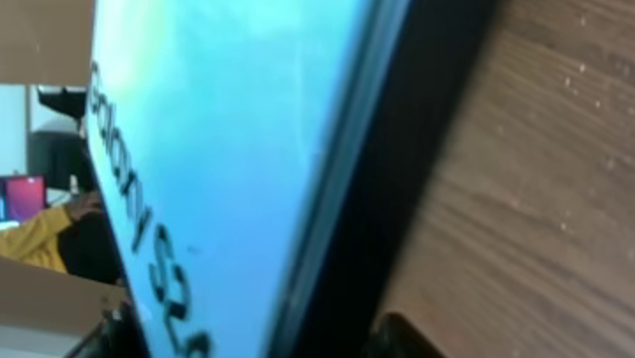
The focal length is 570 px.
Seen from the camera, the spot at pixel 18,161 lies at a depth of 3150 mm.
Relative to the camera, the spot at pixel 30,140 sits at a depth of 3037 mm.
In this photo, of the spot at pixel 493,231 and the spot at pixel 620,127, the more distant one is the spot at pixel 493,231.
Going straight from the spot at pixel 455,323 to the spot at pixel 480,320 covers 23 mm.
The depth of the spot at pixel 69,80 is 870 mm.
